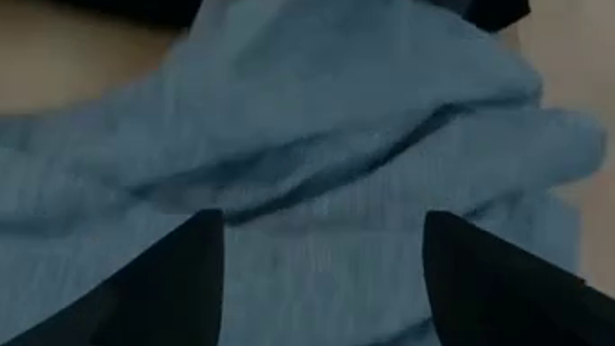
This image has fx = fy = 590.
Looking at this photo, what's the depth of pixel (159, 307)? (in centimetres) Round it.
7 centimetres
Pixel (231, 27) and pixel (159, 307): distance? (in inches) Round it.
6 inches
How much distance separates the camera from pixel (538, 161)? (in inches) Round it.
9 inches
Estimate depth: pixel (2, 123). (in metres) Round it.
0.20 metres
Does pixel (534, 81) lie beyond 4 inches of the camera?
yes
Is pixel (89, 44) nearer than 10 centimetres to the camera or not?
no
